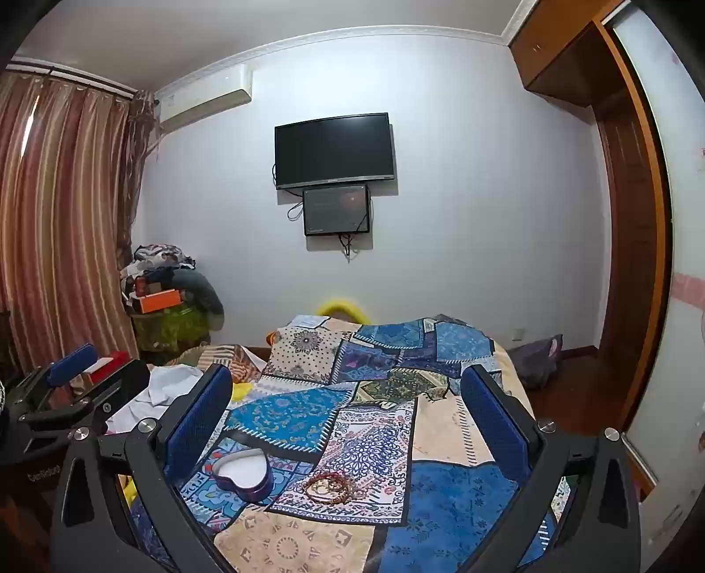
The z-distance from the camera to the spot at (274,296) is 1.8 meters.
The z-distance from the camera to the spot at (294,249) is 1.7 meters.
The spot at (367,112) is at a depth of 1.5 meters.
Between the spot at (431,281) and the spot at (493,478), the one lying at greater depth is the spot at (431,281).
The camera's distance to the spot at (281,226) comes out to 1.7 meters.
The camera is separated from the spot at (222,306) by 1.9 meters.
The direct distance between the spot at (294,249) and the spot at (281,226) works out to 0.2 meters.
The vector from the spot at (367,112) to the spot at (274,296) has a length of 1.4 meters.
